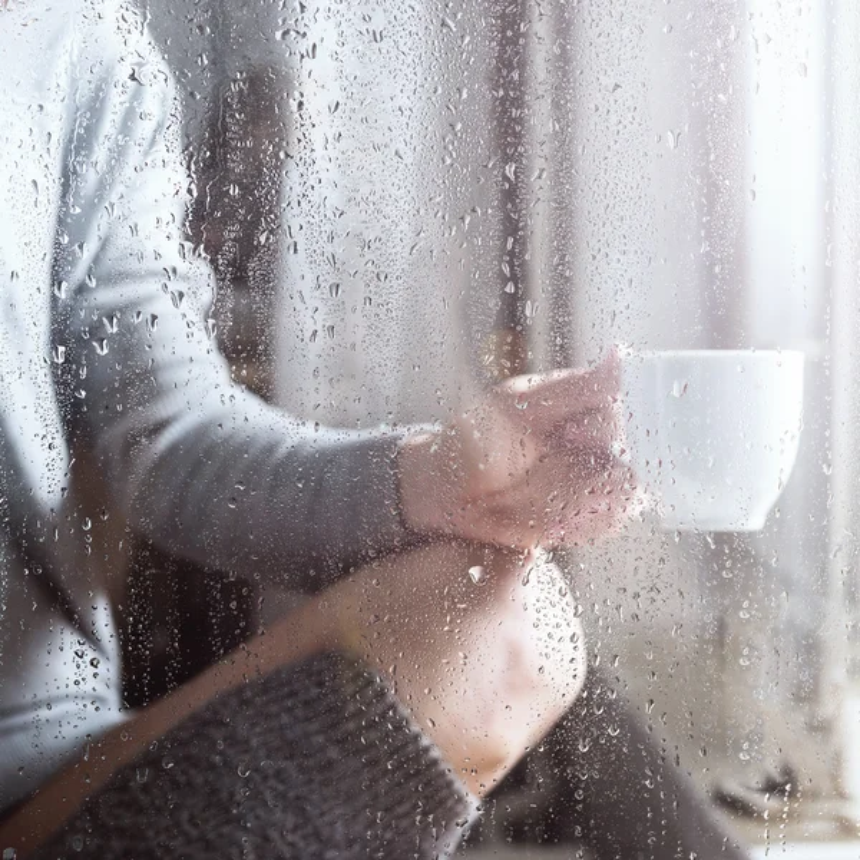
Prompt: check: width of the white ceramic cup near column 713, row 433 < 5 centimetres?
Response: No

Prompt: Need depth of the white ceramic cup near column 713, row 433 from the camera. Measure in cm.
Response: 79.9

